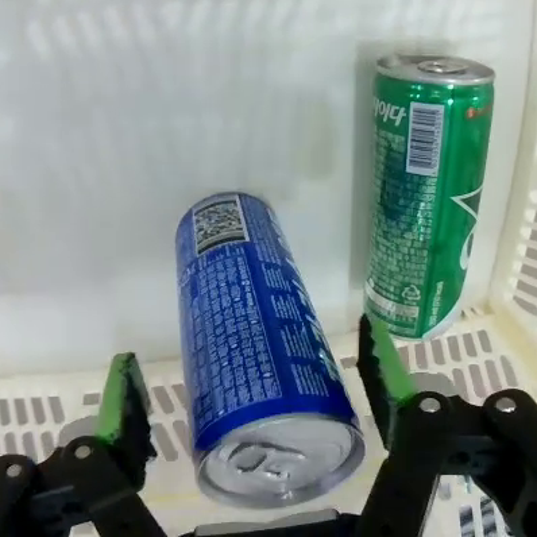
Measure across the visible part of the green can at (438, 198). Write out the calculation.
Actual size ≈ 4.6 cm
Edges: (374, 195), (478, 200)
Apparent size = √((478 − 374)² + (200 − 195)²) = 104 px
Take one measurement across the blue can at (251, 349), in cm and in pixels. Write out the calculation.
Actual size ≈ 4.8 cm
Edges: (183, 366), (322, 333)
Apparent size = √((322 − 183)² + (366 − 333)²) = 143 px
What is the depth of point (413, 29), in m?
0.202
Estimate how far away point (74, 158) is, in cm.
20.5
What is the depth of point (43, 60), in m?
0.180
